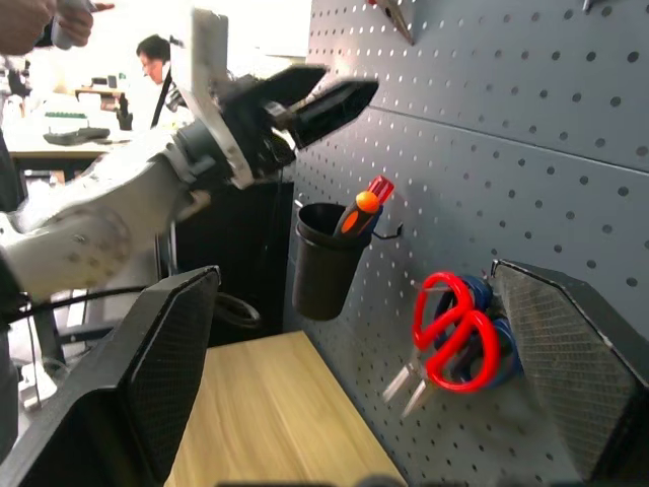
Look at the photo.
[request] What is the distance between the camera and pixel (x=211, y=306)? In meters, please.
[reply] 0.103 metres.
[request] At what distance from the camera does pixel (x=624, y=83) appear? In meters, please.
[reply] 0.219 metres.
[request] which is nearer, pixel (x=119, y=255) or pixel (x=153, y=445)
[reply] Pixel (x=153, y=445).
[request] How far back from the lens is pixel (x=393, y=472)? In meters, please.
[reply] 0.457 metres.
[request] how far between pixel (x=211, y=306) and pixel (x=119, y=255)
In meters, please.
[reply] 0.183 metres.
[request] How far back from the lens is pixel (x=504, y=135)? In meters, please.
[reply] 0.291 metres.
[request] distance camera pixel (x=469, y=331)
In meters, please.
[reply] 0.286 metres.
[request] Tell me how far it is between pixel (x=504, y=135) and pixel (x=153, y=445). In meters, please.
[reply] 0.300 metres.
